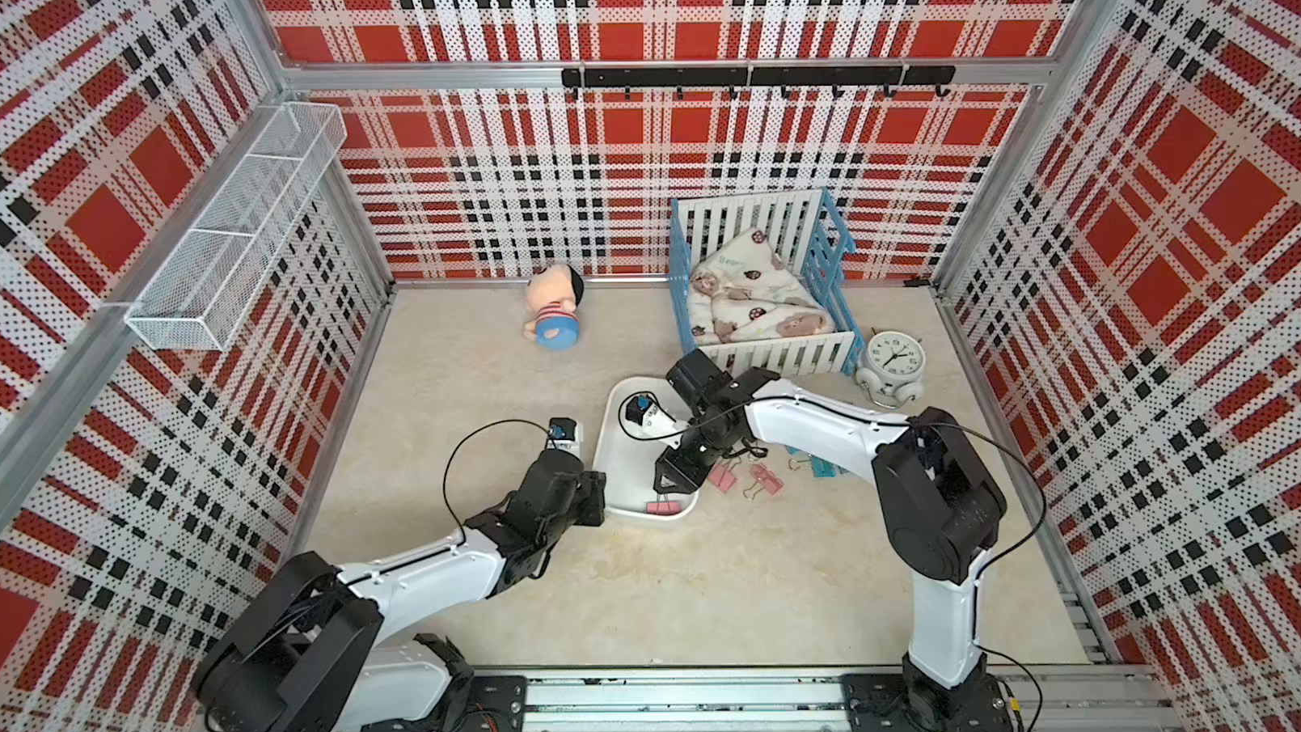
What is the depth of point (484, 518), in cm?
66.6
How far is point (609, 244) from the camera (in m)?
1.24
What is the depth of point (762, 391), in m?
0.67
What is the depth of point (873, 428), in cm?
55.5
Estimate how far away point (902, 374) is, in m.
1.04
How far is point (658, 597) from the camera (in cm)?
84.5
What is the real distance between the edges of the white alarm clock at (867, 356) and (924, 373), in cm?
10.0
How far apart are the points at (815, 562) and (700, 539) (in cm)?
16.9
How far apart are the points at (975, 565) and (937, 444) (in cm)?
11.4
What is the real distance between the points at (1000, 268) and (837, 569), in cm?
65.1
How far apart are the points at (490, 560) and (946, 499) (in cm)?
43.8
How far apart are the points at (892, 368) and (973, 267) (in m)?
0.32
